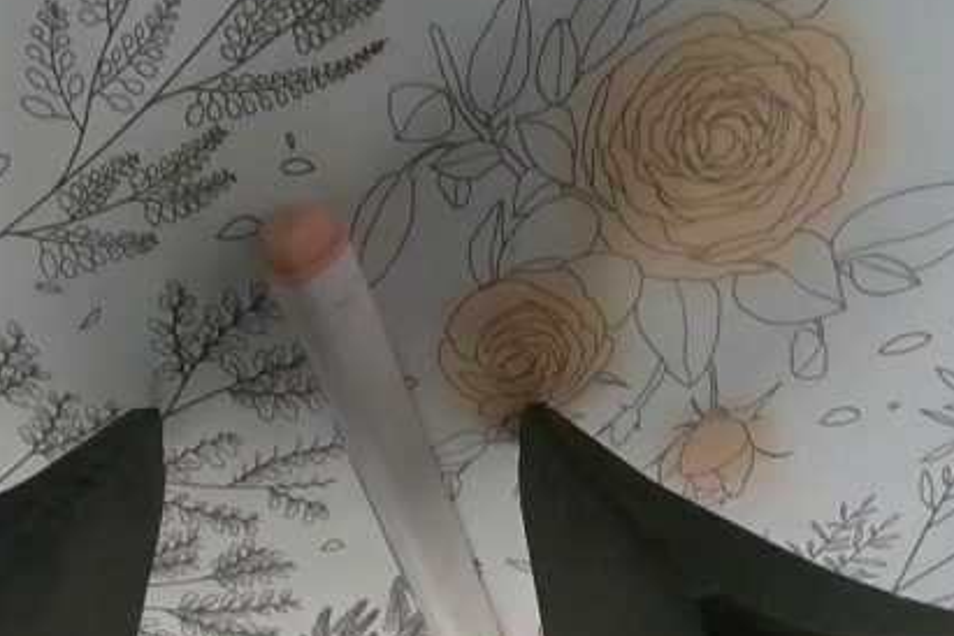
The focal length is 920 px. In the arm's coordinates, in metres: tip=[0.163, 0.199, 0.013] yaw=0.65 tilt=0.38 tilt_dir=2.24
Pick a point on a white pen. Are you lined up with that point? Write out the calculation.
White pen: at (326, 295)
Going straight down, the gripper lands at: (340, 424)
Offset right in the picture: about -0.002 m
Offset up in the picture: about 0.025 m
Picture right, in the arm's axes = (cos(yaw), sin(yaw)) = (cos(0.65), sin(0.65)) = (0.796, 0.605)
Picture up, in the arm's axes = (-sin(yaw), cos(yaw)) = (-0.605, 0.796)
Move = offset right * picture right + offset up * picture up = -0.002 * (0.796, 0.605) + 0.025 * (-0.605, 0.796) = (-0.017, 0.019) m
Target = tip + move = (0.163, 0.199) + (-0.017, 0.019) = (0.146, 0.218) m
Distance to move = sqrt((-0.017)^2 + 0.019^2) = 0.025 m
Lined up (within 0.02 m)? 0.025 >= 0.02, so no
